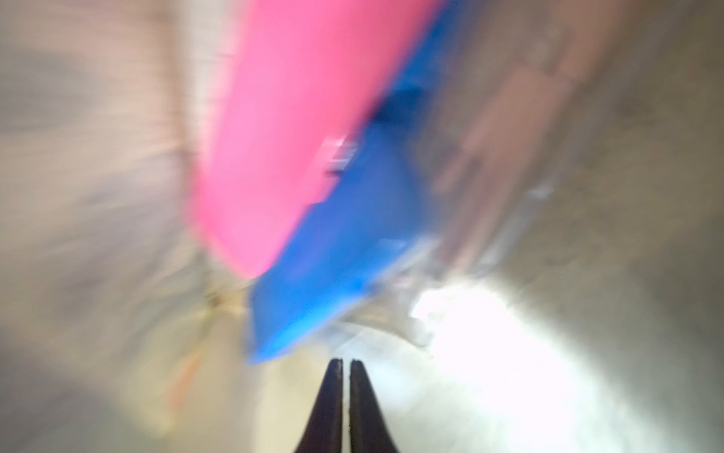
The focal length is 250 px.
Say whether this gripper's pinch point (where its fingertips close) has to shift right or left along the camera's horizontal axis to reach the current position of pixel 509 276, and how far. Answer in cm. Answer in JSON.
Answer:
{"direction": "right", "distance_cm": 6.6}

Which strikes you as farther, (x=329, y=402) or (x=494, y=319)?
(x=494, y=319)

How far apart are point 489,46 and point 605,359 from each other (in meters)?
0.114

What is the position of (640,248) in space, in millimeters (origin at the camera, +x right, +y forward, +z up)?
(90, 79, -6)

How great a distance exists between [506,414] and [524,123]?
0.419ft

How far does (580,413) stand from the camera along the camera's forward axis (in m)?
0.103

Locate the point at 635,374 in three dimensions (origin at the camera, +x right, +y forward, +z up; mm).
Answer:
(99, 88, -48)

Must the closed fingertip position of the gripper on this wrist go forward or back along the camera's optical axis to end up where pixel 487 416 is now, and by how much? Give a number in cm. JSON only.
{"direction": "forward", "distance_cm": 3.9}

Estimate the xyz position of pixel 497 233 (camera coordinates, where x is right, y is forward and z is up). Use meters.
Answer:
(0.061, 0.106, -0.003)

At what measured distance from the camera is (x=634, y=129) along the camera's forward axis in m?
0.073

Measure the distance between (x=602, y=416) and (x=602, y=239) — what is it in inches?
2.66

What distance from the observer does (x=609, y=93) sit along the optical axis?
0.074m

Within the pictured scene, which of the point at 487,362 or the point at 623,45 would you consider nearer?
the point at 623,45

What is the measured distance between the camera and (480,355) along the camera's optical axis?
0.127m

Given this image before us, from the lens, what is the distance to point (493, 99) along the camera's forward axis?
93mm

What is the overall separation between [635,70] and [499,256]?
0.218 feet

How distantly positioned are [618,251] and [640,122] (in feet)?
0.122

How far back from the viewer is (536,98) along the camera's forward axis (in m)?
0.085

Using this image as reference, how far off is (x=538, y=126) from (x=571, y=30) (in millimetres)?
25

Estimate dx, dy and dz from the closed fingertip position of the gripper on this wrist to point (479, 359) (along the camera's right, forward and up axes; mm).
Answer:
(64, 33, -12)

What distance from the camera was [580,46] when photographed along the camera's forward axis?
0.246ft

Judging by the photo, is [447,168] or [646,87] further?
[447,168]

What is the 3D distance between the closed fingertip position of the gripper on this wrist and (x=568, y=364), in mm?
86

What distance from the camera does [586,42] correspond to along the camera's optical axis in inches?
2.91

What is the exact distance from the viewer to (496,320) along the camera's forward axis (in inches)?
4.60
